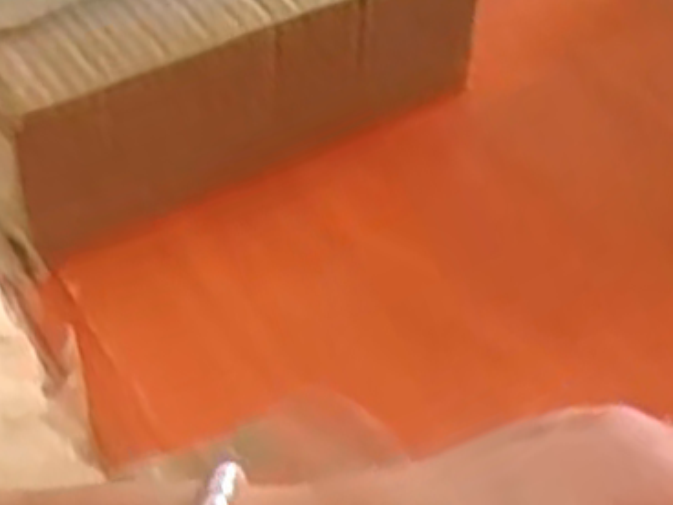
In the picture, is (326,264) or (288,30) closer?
(288,30)

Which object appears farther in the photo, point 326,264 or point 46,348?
point 326,264

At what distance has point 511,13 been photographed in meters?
0.576

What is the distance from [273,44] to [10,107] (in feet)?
0.316

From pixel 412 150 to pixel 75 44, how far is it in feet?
0.495

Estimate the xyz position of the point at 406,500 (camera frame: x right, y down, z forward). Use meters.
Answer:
(0.014, 0.050, 0.279)

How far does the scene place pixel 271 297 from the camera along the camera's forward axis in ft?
1.721

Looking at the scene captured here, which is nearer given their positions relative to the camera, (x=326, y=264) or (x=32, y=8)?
(x=32, y=8)

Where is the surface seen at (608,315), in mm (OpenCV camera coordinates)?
(111, 25, 566)

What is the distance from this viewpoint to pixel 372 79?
1.678 ft

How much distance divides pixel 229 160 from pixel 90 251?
62 millimetres

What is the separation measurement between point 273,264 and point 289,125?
0.056 meters

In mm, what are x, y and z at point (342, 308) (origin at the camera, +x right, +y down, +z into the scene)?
(2, 22, 537)

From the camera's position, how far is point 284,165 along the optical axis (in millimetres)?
513

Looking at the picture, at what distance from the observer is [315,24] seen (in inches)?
18.84

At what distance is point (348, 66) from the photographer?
50.1cm

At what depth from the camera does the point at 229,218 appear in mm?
503

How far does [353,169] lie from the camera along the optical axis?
0.526 meters

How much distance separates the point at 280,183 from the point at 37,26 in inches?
4.54

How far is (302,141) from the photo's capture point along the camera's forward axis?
0.512 meters

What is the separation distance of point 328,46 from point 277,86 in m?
0.024
